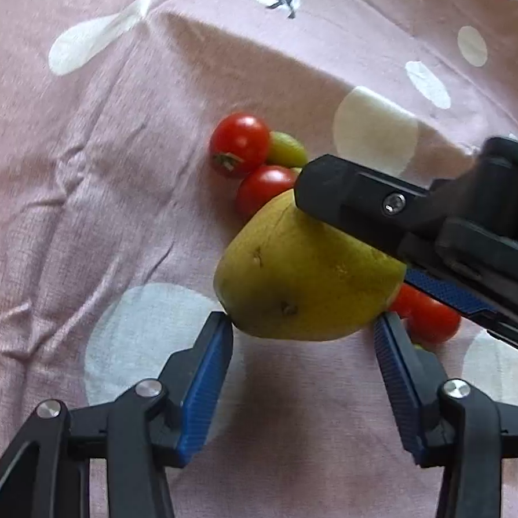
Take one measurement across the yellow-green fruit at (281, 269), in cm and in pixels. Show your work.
Actual size ≈ 4.9 cm
Endpoints: (234, 238), (365, 325)
Apparent size = √((365 − 234)² + (325 − 238)²) = 157 px
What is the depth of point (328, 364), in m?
0.160
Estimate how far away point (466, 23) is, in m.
0.436
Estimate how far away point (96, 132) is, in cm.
11.8
